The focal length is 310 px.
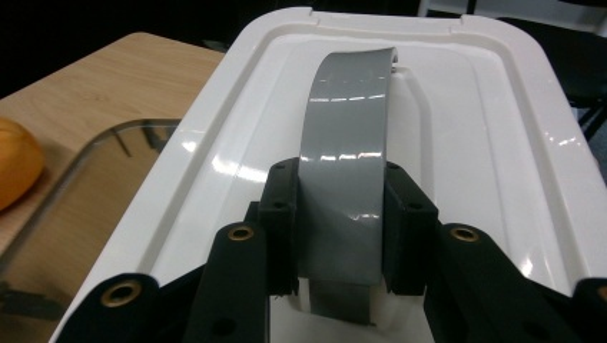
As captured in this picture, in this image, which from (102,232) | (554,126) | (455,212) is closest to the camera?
(455,212)

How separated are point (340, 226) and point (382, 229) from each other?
12 mm

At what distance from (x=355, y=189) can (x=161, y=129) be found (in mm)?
390

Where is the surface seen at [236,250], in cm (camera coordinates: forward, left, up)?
(6.5, 1.4, -1.6)

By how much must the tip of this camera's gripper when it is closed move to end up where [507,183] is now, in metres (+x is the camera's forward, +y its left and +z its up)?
(0.020, -0.079, 0.003)

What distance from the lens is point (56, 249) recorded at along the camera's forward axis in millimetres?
305

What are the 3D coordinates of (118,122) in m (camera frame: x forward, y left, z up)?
(0.435, 0.259, 0.071)

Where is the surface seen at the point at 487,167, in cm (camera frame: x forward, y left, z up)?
(14.3, -8.6, 0.2)

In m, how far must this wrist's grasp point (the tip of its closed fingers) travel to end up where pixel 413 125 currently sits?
0.083

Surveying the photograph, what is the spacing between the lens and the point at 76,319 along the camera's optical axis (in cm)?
5.1

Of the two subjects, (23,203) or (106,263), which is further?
(23,203)

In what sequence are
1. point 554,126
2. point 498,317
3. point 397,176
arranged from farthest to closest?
point 554,126
point 397,176
point 498,317

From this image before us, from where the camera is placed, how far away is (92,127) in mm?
429

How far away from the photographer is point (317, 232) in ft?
0.306

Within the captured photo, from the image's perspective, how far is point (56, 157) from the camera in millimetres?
392

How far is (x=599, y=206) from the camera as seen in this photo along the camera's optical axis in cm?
10.5

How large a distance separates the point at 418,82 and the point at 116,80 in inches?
19.75

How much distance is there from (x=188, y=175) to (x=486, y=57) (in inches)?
7.76

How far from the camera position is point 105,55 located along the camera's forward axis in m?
0.568

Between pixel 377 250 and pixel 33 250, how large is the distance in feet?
1.190

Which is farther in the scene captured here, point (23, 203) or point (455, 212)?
point (23, 203)

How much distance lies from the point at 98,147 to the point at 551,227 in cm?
46.1

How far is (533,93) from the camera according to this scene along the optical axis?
166 mm

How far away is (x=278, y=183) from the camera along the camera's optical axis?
88mm

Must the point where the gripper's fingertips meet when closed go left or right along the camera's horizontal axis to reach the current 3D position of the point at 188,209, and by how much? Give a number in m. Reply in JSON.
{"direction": "left", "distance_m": 0.055}

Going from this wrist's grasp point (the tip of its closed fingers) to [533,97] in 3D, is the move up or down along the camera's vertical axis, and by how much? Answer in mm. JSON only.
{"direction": "up", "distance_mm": 48}

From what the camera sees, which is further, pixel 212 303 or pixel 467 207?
pixel 467 207
